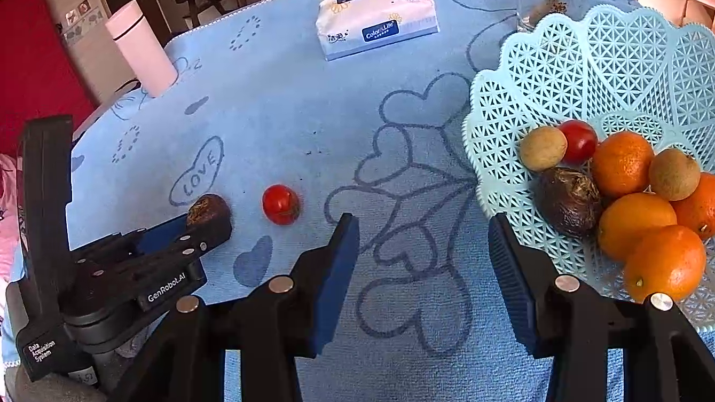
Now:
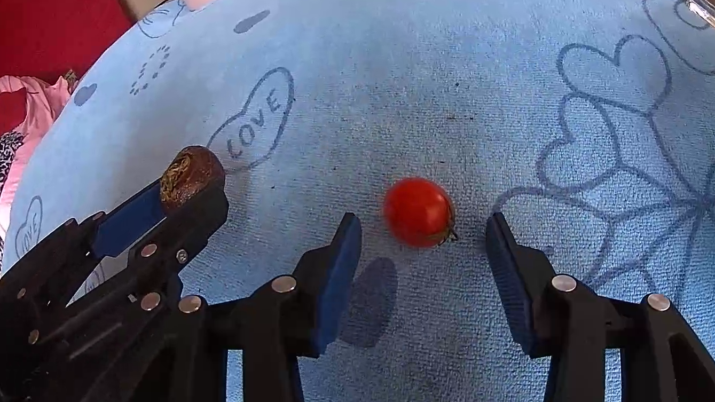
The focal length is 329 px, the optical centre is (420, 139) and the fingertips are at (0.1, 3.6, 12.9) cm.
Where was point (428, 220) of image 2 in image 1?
[279, 206]
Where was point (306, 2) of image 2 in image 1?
[233, 89]
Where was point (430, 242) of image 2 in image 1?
[285, 219]
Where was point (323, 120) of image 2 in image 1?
[238, 164]
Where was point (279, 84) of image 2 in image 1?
[214, 146]
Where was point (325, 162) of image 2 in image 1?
[239, 189]
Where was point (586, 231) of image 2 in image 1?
[380, 206]
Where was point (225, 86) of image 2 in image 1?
[179, 152]
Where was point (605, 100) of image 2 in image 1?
[408, 125]
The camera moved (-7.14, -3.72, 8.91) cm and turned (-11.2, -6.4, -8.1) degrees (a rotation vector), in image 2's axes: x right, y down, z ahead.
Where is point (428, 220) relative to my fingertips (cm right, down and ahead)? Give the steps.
In image 1: (279, 206)
Lens distortion: too large to triangulate
Depth ≈ 11.3 cm
Right of the camera = (x - centre x) × depth / focal length = (428 - 420) × 11.3 / 329 = 0.3 cm
Down from the camera = (y - centre y) × depth / focal length = (220 - 139) × 11.3 / 329 = 2.8 cm
Offset = (right, down, depth) - fingertips = (0.3, 2.8, 11.3) - (0.1, 3.6, 12.9) = (0.2, -0.8, -1.6) cm
Would the fingertips close on that exact spot? maybe
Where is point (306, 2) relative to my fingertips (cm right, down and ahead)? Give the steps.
In image 1: (233, 89)
Lens distortion: too large to triangulate
Depth ≈ 25.2 cm
Right of the camera ≈ -9.7 cm
Down from the camera ≈ -11.7 cm
Offset = (right, down, depth) - fingertips = (-9.7, -11.7, 25.2) - (0.1, 3.6, 12.9) = (-9.8, -15.3, 12.3) cm
Would the fingertips close on that exact spot? no
